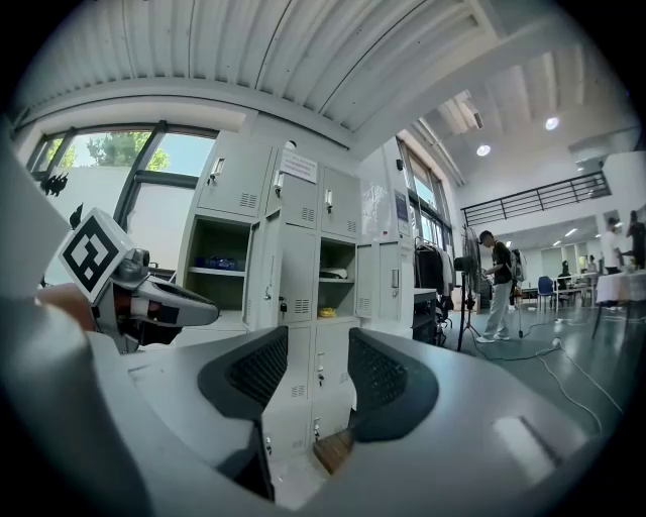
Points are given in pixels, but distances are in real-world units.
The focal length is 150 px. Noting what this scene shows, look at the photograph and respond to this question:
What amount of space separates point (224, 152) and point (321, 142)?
3.985ft

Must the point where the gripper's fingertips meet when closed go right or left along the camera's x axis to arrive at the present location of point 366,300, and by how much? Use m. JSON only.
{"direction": "right", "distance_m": 0.259}

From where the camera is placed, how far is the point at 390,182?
6.381ft

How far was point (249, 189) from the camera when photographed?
620mm

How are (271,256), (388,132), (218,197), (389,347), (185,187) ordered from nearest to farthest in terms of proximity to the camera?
(389,347) < (271,256) < (218,197) < (185,187) < (388,132)

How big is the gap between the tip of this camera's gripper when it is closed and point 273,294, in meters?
0.322

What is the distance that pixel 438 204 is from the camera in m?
3.780

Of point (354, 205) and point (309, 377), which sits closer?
point (309, 377)

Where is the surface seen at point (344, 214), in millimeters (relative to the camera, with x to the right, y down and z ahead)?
(138, -231, 872)

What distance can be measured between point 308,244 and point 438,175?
5.811 metres

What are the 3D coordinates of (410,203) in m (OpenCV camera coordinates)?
(1.833, -1.037, 2.795)

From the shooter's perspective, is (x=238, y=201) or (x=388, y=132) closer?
(x=238, y=201)

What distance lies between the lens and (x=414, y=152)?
3.461 m

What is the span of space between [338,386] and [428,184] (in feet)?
16.632

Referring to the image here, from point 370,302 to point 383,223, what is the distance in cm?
65.4

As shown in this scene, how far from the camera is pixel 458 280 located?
2956mm

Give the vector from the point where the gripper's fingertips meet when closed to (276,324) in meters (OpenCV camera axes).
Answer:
(-0.117, 0.143, 0.285)

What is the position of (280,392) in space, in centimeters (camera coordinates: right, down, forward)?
(-19.3, 65.2, 56.0)

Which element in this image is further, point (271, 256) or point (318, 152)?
point (318, 152)

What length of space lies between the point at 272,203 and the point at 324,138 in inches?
53.18

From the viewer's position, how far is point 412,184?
9.529 ft

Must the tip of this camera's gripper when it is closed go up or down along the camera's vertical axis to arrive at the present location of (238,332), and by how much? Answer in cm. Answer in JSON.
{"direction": "down", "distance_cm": 26.3}

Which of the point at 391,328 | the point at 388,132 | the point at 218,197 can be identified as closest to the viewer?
the point at 218,197

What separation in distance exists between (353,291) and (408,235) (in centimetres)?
156.2

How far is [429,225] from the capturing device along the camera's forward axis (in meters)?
3.184

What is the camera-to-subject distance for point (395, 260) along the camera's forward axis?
73.8 centimetres

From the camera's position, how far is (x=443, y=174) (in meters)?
3.929
